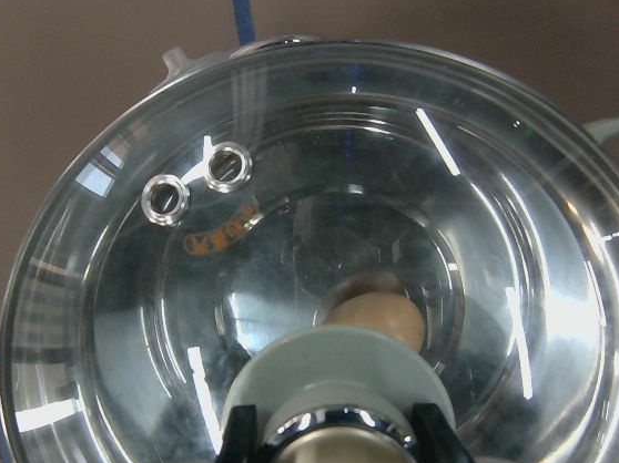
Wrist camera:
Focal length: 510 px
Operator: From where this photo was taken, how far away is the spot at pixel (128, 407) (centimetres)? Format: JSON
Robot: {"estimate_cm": 22.3}
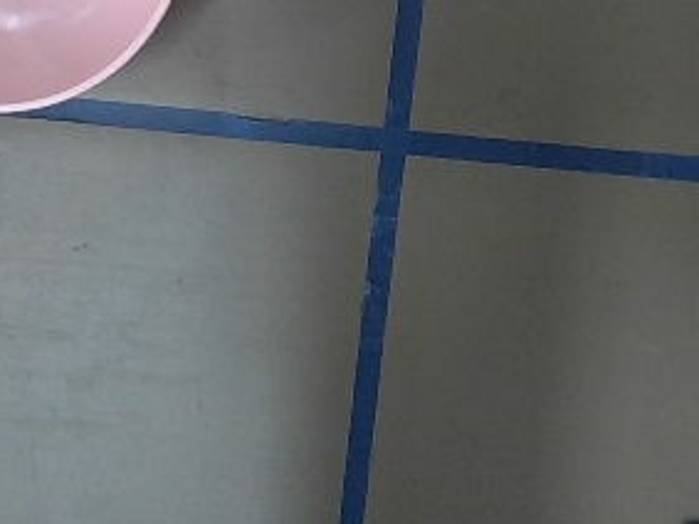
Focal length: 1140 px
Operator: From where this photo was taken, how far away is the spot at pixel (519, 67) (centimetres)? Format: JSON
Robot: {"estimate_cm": 44.7}
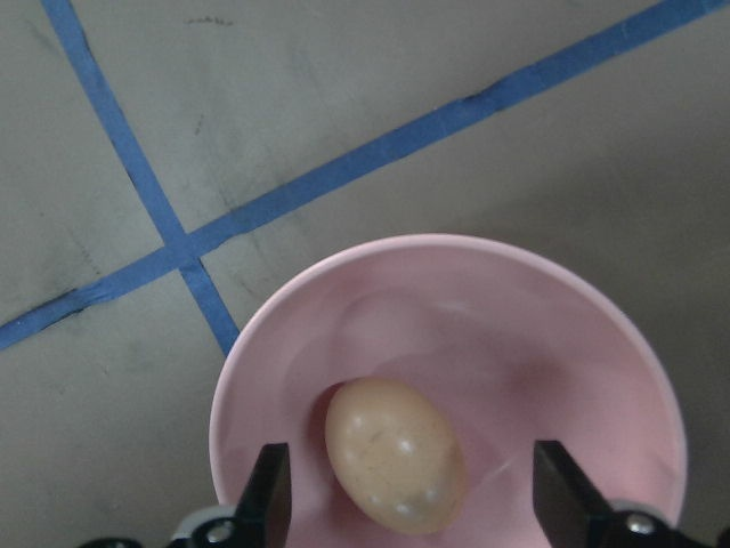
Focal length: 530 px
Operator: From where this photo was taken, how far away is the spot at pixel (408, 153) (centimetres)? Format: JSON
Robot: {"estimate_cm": 18.3}
